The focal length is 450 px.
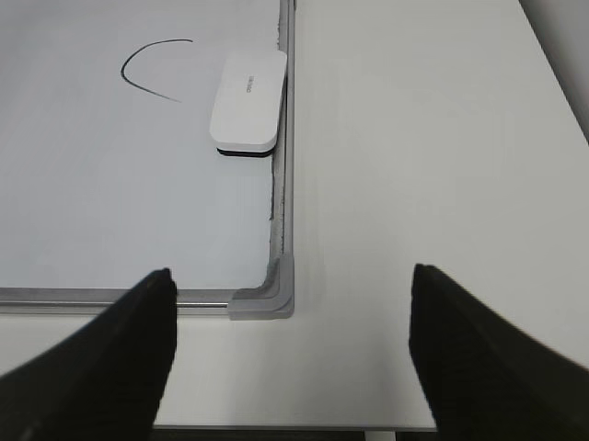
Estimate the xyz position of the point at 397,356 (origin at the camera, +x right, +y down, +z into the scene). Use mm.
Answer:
(70, 106, 315)

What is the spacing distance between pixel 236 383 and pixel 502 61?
1.402ft

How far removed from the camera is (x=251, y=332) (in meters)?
0.325

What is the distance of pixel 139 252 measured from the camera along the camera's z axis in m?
0.357

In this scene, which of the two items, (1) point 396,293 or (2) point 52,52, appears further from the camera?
(2) point 52,52

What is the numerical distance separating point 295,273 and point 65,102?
0.299m

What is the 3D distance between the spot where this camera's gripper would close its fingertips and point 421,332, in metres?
0.034

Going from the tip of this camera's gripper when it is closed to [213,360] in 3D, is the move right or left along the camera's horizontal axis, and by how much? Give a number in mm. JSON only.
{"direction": "left", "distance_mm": 57}

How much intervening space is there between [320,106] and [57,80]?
0.909 ft

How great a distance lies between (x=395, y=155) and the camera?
0.419 metres

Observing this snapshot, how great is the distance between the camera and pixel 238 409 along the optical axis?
29.6 cm

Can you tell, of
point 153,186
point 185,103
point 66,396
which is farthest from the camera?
point 185,103

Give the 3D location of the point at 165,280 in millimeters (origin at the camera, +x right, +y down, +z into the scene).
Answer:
(-31, 18, 107)

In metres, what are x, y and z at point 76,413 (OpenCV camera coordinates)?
(-0.032, 0.030, 0.066)

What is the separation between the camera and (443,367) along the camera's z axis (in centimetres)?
10.1

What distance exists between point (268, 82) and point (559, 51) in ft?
1.069

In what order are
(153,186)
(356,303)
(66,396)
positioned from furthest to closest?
1. (153,186)
2. (356,303)
3. (66,396)

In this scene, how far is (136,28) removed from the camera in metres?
0.528

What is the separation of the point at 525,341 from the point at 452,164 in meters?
0.348

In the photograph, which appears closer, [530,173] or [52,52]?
[530,173]

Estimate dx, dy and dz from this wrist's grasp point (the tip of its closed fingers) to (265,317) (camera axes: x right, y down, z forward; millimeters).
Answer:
(-21, 57, 206)

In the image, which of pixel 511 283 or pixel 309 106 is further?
pixel 309 106

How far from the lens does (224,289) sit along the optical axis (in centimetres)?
33.2

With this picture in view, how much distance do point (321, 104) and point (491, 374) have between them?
1.321ft

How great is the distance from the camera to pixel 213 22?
1.758 ft

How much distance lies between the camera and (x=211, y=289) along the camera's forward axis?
33.2 cm

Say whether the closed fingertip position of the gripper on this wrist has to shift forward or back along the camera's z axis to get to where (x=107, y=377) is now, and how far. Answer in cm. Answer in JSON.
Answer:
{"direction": "back", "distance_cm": 4.4}
